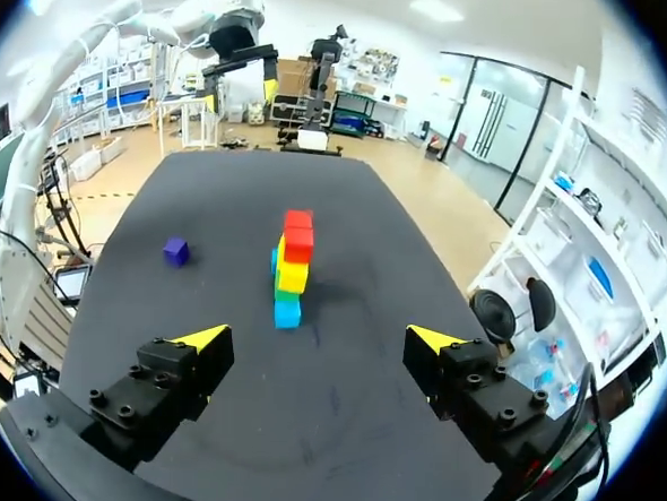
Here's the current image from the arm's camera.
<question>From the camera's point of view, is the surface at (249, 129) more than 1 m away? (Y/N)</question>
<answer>Y.</answer>
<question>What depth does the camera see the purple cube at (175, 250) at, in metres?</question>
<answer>0.31 m.</answer>
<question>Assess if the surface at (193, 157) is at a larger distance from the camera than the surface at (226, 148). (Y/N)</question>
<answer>N.</answer>
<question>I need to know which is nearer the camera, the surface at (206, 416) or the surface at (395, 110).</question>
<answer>The surface at (206, 416).</answer>
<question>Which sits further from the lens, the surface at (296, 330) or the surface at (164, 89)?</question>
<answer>The surface at (164, 89).</answer>
